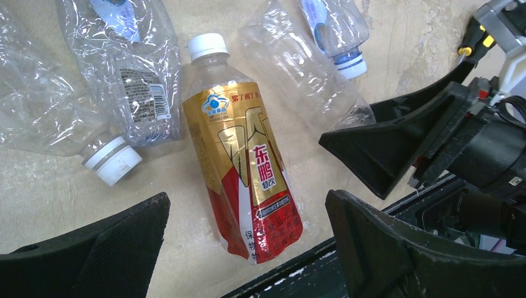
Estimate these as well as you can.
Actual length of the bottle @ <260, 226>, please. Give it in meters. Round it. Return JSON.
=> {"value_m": 0.18}
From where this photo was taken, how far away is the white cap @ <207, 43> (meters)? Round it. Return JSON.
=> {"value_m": 0.21}
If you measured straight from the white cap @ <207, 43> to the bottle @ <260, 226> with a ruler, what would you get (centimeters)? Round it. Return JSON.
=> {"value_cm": 15}
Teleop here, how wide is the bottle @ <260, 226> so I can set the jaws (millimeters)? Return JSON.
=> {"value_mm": 61}
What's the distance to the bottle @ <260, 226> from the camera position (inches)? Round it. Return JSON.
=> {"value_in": 8}
